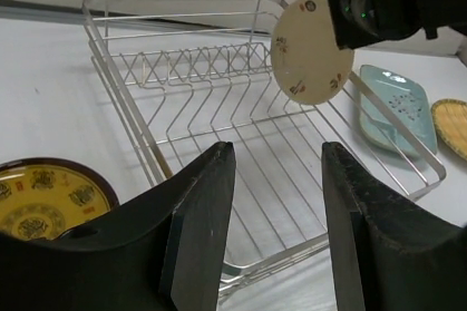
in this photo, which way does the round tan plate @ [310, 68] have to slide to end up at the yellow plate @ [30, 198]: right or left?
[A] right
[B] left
[B]
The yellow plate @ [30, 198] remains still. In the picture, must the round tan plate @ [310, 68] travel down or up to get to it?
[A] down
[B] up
[A]
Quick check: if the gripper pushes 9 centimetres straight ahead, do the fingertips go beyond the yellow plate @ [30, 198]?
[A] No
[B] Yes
[A]
